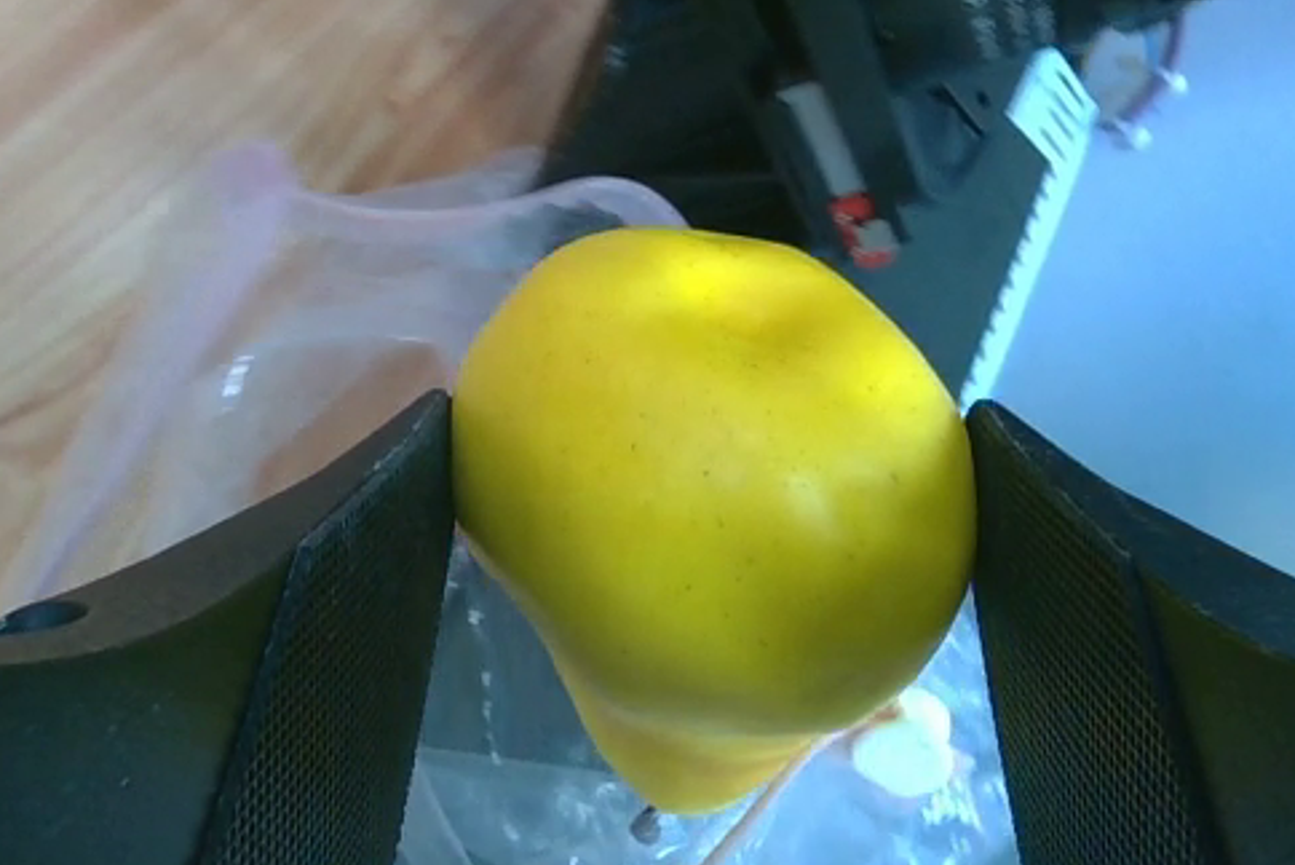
the yellow fake fruit at column 713, row 459_width (centimeters) ... 5.7
